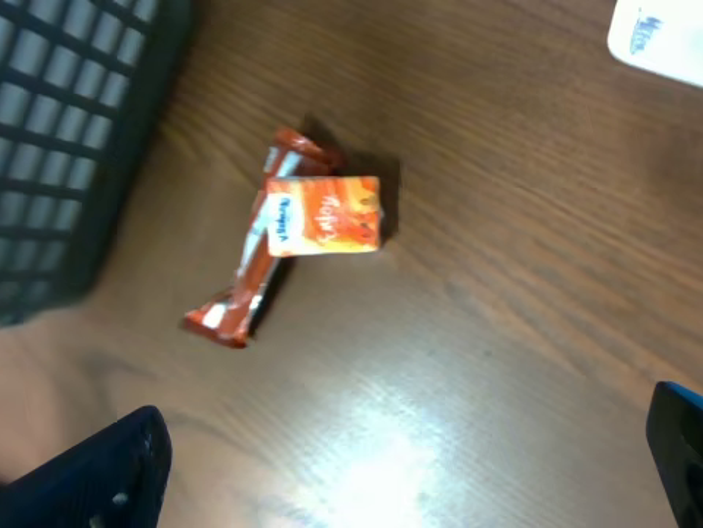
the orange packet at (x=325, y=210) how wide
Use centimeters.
4.9 cm
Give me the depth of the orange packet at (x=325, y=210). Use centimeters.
31.3 cm
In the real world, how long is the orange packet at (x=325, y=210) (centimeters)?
7.3 cm
